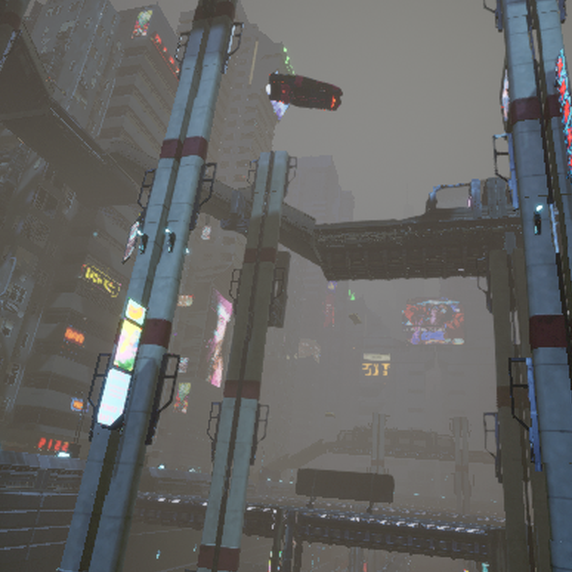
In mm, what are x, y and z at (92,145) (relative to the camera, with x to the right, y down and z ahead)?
(-16206, -11755, 41774)

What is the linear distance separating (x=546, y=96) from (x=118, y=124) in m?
46.1

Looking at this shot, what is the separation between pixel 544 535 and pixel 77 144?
42109mm

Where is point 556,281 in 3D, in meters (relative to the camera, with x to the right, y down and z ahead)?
(8.88, -0.12, 14.92)

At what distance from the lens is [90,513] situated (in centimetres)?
1653

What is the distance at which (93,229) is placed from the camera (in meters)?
48.7

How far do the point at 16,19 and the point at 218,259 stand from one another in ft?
152

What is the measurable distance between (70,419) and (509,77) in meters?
43.8

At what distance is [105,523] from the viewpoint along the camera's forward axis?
53.2ft

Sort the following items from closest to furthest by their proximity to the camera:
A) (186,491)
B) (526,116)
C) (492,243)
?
1. (526,116)
2. (492,243)
3. (186,491)

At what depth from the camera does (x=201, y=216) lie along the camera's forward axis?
7887 cm

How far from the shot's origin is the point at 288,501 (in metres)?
60.0

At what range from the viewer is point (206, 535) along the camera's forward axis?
83.5 feet

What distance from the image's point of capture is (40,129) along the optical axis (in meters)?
39.4

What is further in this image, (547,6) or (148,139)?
(148,139)

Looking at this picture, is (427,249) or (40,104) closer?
(427,249)

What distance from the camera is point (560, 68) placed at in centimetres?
1706

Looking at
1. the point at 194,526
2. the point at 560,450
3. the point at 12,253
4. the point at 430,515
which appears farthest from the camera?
the point at 430,515

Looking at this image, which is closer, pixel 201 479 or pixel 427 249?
pixel 427 249

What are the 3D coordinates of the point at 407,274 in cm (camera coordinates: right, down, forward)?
(855, -75, 3253)

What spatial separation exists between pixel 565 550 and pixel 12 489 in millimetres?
28135

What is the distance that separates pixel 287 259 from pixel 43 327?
78.4 ft

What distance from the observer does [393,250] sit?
3204 cm
